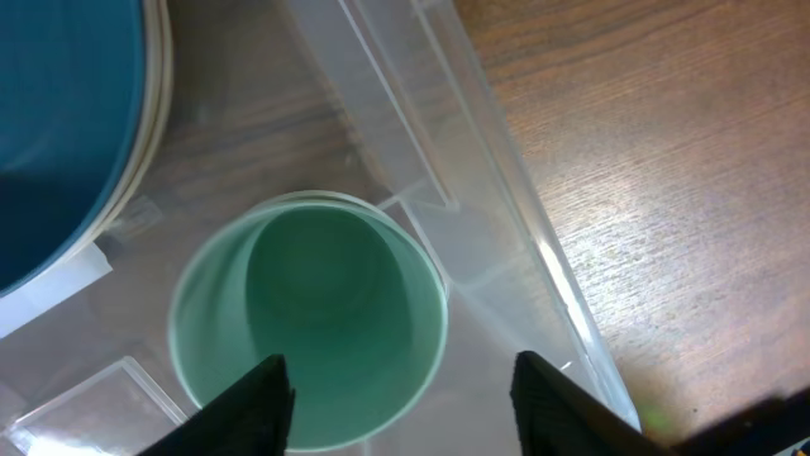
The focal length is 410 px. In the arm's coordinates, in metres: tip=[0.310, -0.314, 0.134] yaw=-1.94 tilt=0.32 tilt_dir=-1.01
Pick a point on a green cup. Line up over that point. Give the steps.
Green cup: at (310, 284)
Going straight down, the gripper lands at: (357, 245)
Error right in the image ≈ -0.025 m
Error up in the image ≈ -0.021 m
Image right, in the arm's axes = (cos(yaw), sin(yaw)) = (cos(-1.94), sin(-1.94)) = (-0.361, -0.933)
Image up, in the arm's axes = (-sin(yaw), cos(yaw)) = (0.933, -0.361)
Move = error right × image right + error up × image up = -0.025 × (-0.361, -0.933) + (-0.021) × (0.933, -0.361) = (-0.011, 0.031) m
New position = tip + move = (0.310, -0.314) + (-0.011, 0.031) = (0.299, -0.283) m
Distance to move = √((-0.011)² + 0.031²) = 0.033 m
Lined up before the move (within 0.02 m)? 0.033 ≥ 0.02, so no
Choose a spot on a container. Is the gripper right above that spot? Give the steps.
Container: at (333, 99)
Going straight down, the gripper lands at: (357, 245)
Error right in the image ≈ -0.010 m
Error up in the image ≈ 0.076 m
Image right, in the arm's axes = (cos(yaw), sin(yaw)) = (cos(-1.94), sin(-1.94)) = (-0.361, -0.933)
Image up, in the arm's axes = (-sin(yaw), cos(yaw)) = (0.933, -0.361)
Move = error right × image right + error up × image up = -0.010 × (-0.361, -0.933) + 0.076 × (0.933, -0.361) = (0.075, -0.018) m
New position = tip + move = (0.310, -0.314) + (0.075, -0.018) = (0.385, -0.332) m
Distance to move = √(0.075² + (-0.018)²) = 0.077 m
Lined up (within 0.02 m)? 0.077 ≥ 0.02, so no
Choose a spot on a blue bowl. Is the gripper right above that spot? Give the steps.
Blue bowl: at (71, 39)
Going straight down, the gripper lands at: (357, 245)
Error right in the image ≈ -0.123 m
Error up in the image ≈ 0.095 m
Image right, in the arm's axes = (cos(yaw), sin(yaw)) = (cos(-1.94), sin(-1.94)) = (-0.361, -0.933)
Image up, in the arm's axes = (-sin(yaw), cos(yaw)) = (0.933, -0.361)
Move = error right × image right + error up × image up = -0.123 × (-0.361, -0.933) + 0.095 × (0.933, -0.361) = (0.133, 0.080) m
New position = tip + move = (0.310, -0.314) + (0.133, 0.080) = (0.443, -0.234) m
Distance to move = √(0.133² + 0.080²) = 0.155 m
Lined up (within 0.02 m)? 0.155 ≥ 0.02, so no
